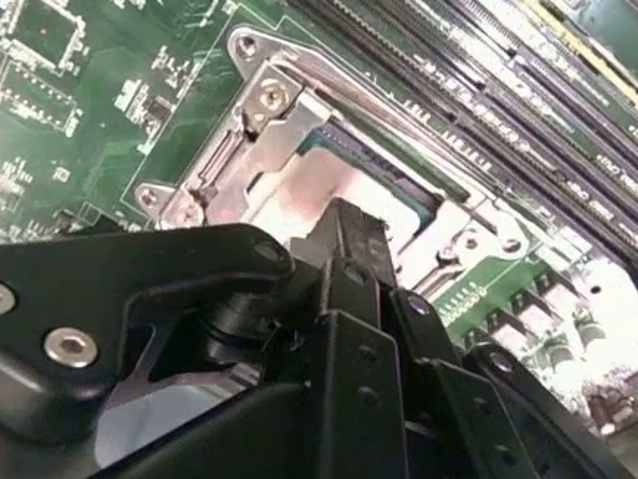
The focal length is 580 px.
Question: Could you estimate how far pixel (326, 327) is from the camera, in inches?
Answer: Approximately 3.7 in.

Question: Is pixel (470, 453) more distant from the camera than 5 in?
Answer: no

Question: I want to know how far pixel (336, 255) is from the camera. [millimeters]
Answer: Roughly 133 mm.

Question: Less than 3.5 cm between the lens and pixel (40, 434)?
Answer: no

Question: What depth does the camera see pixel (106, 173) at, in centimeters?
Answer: The depth is 17.7 cm.

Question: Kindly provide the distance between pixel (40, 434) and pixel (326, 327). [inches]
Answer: 1.8 in

